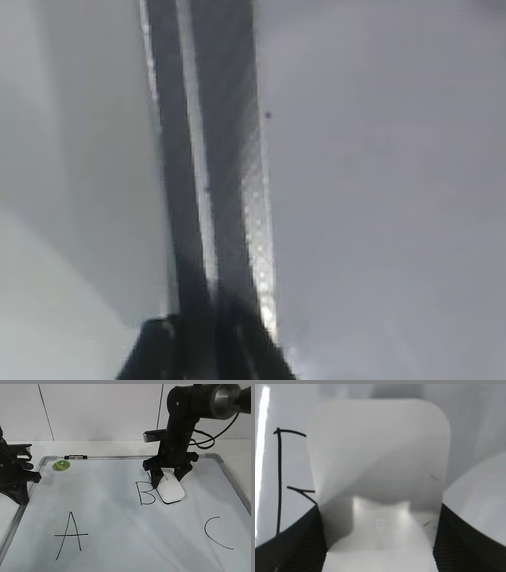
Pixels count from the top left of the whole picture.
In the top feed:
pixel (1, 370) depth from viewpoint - 13.0 cm
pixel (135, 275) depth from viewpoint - 12.2 cm
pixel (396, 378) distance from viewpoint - 13.0 cm
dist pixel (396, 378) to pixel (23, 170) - 7.6 cm
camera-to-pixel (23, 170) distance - 11.6 cm
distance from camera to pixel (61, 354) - 13.0 cm
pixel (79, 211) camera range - 11.9 cm
